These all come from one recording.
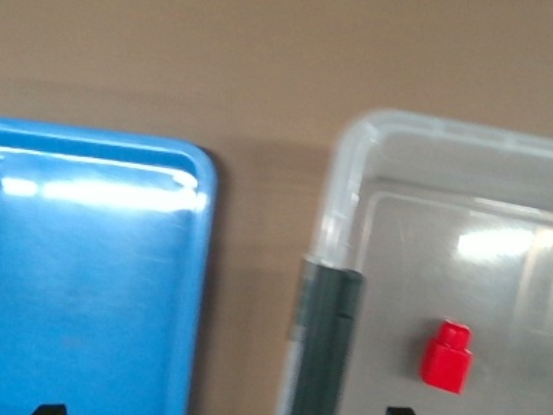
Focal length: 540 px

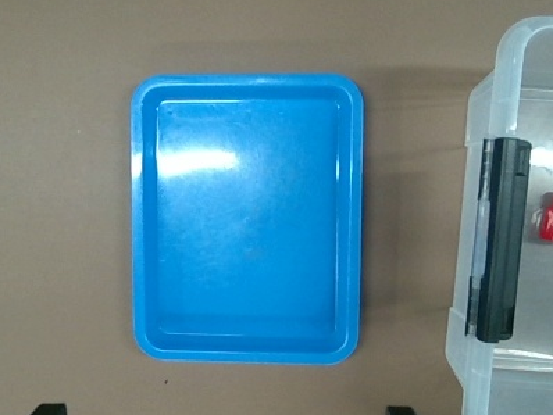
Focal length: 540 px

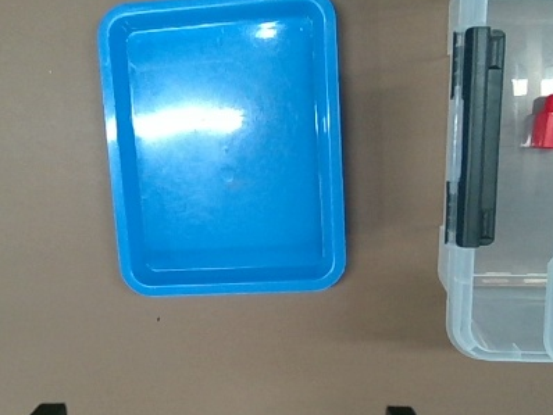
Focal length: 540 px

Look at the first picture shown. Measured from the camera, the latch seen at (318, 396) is 33.6 centimeters away.
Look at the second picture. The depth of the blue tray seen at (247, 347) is 63.8 centimeters.
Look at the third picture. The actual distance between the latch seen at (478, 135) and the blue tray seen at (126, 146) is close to 38.6 centimeters.
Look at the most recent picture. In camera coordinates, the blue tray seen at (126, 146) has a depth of 63.0 centimeters.
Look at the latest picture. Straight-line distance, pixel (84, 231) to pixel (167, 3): 28.5 centimeters.
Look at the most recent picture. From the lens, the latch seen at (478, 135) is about 44.8 centimeters away.
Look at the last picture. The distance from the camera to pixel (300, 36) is 61.7 centimeters.
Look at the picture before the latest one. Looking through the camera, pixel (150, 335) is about 63.6 centimeters away.
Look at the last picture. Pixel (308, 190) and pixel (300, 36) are 17.4 centimeters apart.
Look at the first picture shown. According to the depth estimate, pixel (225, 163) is 51.6 centimeters from the camera.
